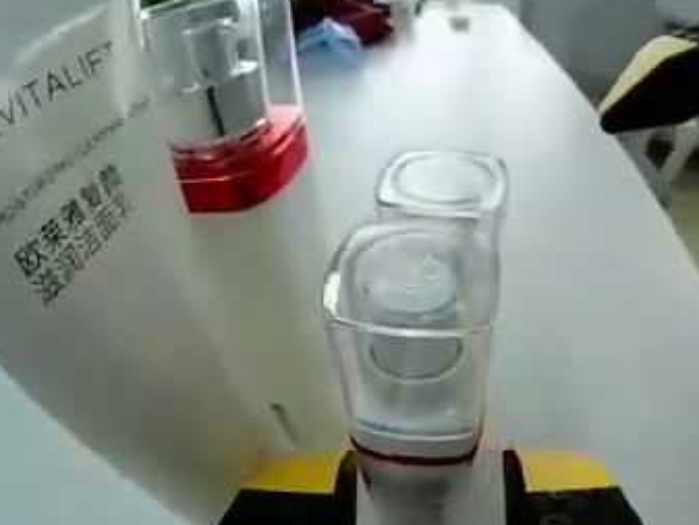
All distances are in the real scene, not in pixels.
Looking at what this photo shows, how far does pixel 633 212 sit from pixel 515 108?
22.5cm

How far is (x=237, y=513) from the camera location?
0.08 meters

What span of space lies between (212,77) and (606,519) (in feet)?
0.41

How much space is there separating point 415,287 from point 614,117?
0.310ft

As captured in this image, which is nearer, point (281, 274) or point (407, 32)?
point (281, 274)

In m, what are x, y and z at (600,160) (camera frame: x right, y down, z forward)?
(0.226, -0.094, 0.346)

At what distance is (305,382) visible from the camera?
0.14m

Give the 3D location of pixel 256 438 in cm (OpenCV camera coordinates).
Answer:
(-2.6, 4.6, 10.7)

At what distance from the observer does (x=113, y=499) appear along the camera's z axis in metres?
0.16

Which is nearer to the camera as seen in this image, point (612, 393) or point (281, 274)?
point (281, 274)

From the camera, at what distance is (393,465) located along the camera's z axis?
0.09 m

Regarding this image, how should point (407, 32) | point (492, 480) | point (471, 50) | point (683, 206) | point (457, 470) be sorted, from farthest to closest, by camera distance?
point (683, 206) → point (407, 32) → point (471, 50) → point (492, 480) → point (457, 470)

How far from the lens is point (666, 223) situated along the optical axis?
0.865 ft

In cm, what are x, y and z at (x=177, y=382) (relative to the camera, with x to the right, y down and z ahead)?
(-3.3, 2.2, 7.7)

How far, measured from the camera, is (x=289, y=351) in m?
0.12

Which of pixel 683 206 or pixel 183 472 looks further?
pixel 683 206

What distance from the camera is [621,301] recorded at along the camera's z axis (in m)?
0.21

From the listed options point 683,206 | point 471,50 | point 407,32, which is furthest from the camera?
point 683,206

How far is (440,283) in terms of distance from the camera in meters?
0.07

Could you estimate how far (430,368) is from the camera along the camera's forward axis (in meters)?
0.07

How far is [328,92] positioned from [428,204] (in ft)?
1.66

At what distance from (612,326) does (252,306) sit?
189 mm

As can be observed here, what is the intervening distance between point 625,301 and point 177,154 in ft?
0.77
